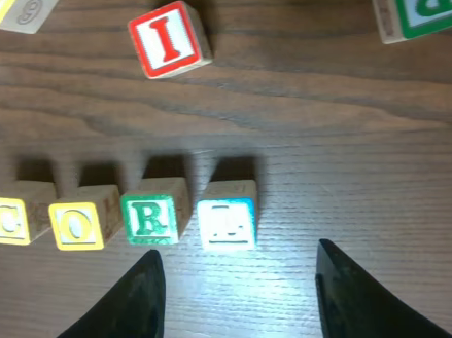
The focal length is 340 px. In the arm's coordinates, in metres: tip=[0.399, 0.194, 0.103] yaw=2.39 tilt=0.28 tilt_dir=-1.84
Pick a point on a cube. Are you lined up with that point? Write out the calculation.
Cube: at (170, 41)
Where the gripper would land: (254, 180)
Gap right in the picture ≈ -0.039 m
Gap up in the picture ≈ 0.074 m
Picture right, in the arm's axes = (cos(yaw), sin(yaw)) = (cos(2.39), sin(2.39)) = (-0.731, 0.683)
Picture up, in the arm's axes = (-sin(yaw), cos(yaw)) = (-0.683, -0.731)
Move = gap right · picture right + gap up · picture up = -0.039 · (-0.731, 0.683) + 0.074 · (-0.683, -0.731) = (-0.022, -0.081) m
Goal = tip + move = (0.399, 0.194) + (-0.022, -0.081) = (0.377, 0.113) m
Distance to move = √((-0.022)² + (-0.081)²) = 0.084 m
Lined up (within 0.02 m)? 0.084 ≥ 0.02, so no
